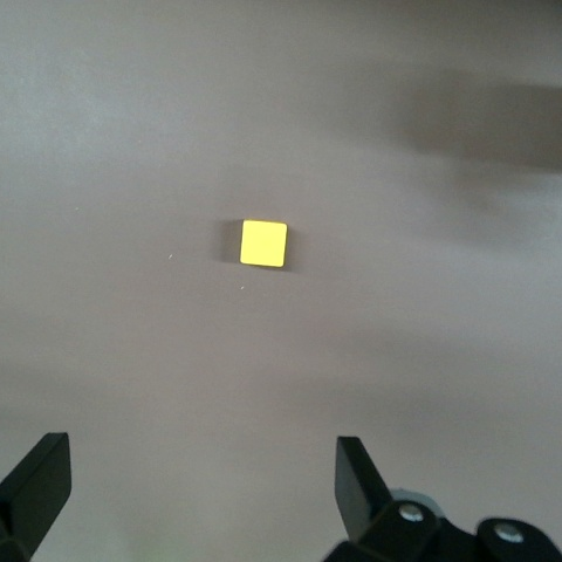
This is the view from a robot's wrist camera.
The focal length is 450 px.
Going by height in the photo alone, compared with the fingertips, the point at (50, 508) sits lower.
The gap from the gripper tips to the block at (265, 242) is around 37.4 cm.
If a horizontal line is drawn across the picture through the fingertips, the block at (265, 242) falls above it.
